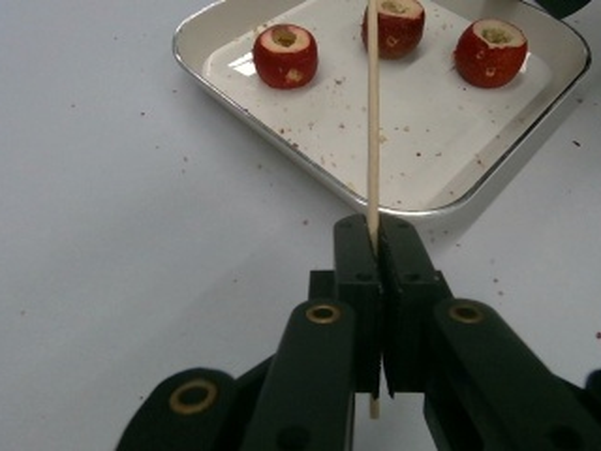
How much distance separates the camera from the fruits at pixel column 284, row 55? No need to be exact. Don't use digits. One hundred seventy-four millimetres
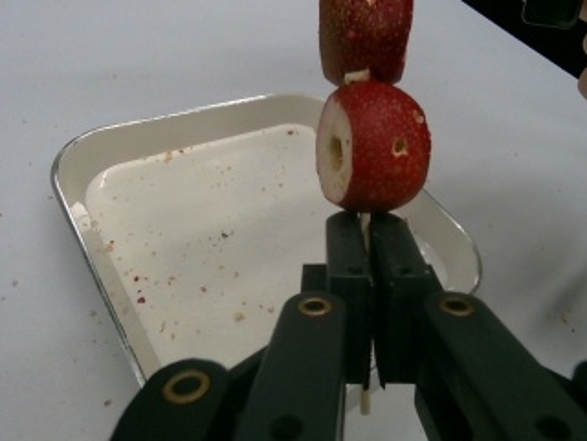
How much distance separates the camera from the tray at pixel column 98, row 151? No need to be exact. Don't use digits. One hundred eighty-five millimetres
